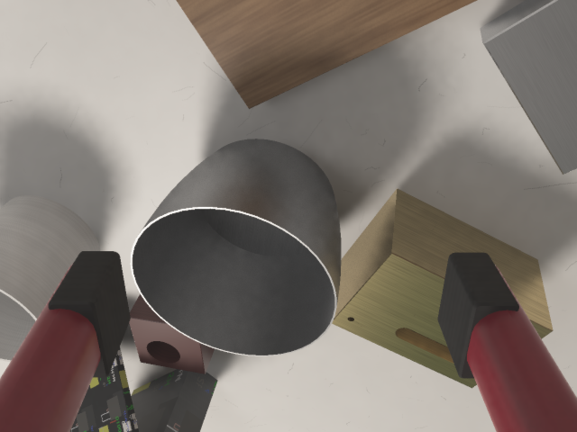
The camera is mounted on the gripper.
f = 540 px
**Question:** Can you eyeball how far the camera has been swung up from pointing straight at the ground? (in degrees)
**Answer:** 41 degrees.

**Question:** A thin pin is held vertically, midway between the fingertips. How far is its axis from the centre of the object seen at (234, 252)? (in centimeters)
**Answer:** 15.3 centimetres.

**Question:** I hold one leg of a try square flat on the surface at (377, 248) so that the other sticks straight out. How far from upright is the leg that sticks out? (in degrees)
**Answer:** 90 degrees.

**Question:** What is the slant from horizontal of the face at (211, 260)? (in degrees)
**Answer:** 78 degrees.

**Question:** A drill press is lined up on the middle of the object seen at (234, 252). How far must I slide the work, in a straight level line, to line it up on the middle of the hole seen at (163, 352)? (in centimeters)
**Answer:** 16.8 centimetres.

